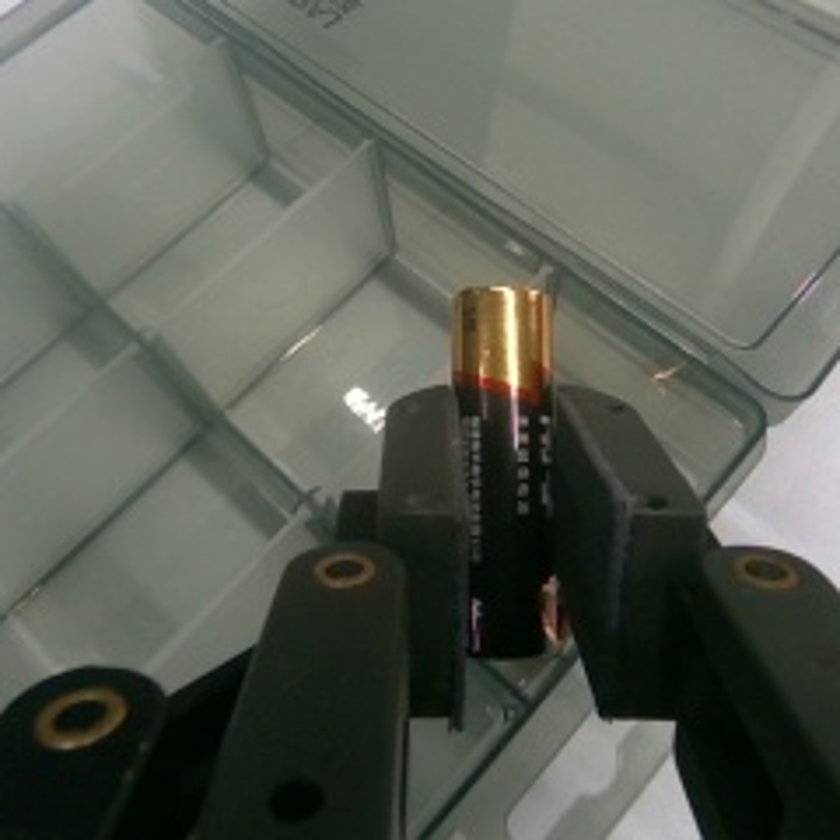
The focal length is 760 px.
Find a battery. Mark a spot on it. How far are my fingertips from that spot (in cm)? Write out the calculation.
Where the fingertips would meet: pixel (492, 463), depth: about 11.2 cm
Battery: pixel (502, 474), depth: about 9.3 cm
Ahead = object depth - fingertip depth = 9.3 - 11.2 = -1.9 cm
Right of the fingertips: about 0.0 cm
Down from the fingertips: about 0.0 cm
Distance = sqrt(ahead^2 + right^2 + down^2) = sqrt((-1.9)^2 + 0.0^2 + 0.0^2) = 1.9 cm
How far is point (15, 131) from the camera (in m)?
0.195
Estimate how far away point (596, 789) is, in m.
0.121
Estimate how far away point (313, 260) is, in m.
0.171
